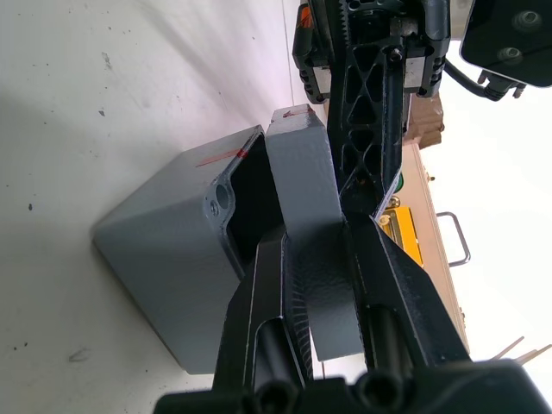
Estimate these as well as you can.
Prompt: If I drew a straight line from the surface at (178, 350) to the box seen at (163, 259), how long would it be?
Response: 0.040 metres

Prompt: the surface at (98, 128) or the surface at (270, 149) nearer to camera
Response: the surface at (270, 149)

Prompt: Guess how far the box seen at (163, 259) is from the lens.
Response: 0.101 metres

